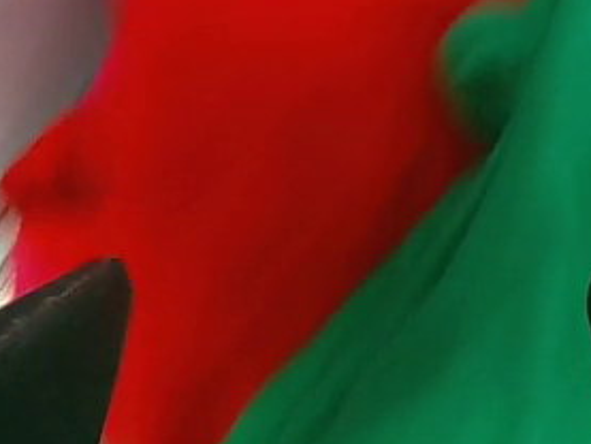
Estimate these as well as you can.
<question>Estimate the camera's range to the spot at x=139, y=385. A rough figure will do.</question>
<answer>About 18 centimetres</answer>
<question>Estimate the camera's range to the spot at x=410, y=171. A rough figure will do.</question>
<answer>About 18 centimetres</answer>
<question>Estimate the camera's range to the spot at x=82, y=278. A rough figure will do.</question>
<answer>About 14 centimetres</answer>
<question>Estimate the camera's range to the spot at x=250, y=410. A rough figure will do.</question>
<answer>About 17 centimetres</answer>
